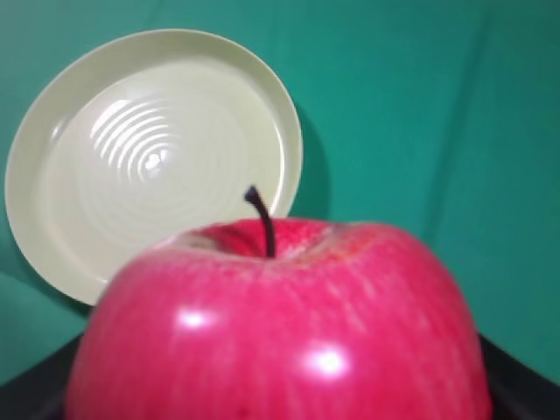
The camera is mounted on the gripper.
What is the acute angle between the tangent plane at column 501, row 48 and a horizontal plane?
0°
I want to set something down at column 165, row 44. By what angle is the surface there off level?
51°
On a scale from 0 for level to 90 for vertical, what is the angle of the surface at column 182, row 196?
1°
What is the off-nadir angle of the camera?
20°
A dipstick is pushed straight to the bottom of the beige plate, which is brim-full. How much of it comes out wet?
1.8cm
